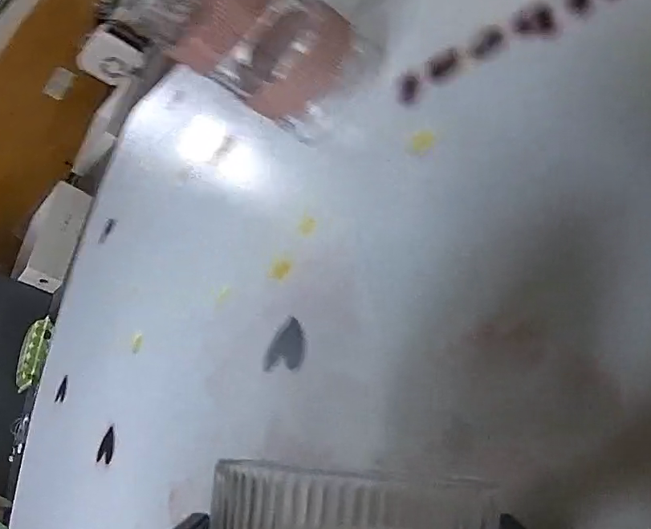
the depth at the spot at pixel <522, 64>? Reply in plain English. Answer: Relative to the camera, the spot at pixel <522, 64> sits at a depth of 0.240 meters.
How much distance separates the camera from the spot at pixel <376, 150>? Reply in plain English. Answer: In this image, the depth of the spot at pixel <376, 150> is roughly 0.289 meters.
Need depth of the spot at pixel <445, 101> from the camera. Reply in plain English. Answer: The camera depth at the spot at pixel <445, 101> is 0.267 meters.
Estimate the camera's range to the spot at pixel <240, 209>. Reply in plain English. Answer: Along the camera's viewing axis, the spot at pixel <240, 209> is 0.369 meters out.
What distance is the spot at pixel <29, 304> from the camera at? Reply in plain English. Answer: The z-distance from the camera to the spot at pixel <29, 304> is 1.494 meters.
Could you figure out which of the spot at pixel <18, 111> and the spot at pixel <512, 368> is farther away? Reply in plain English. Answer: For the spot at pixel <18, 111> versus the spot at pixel <512, 368>, the deeper object is the spot at pixel <18, 111>.
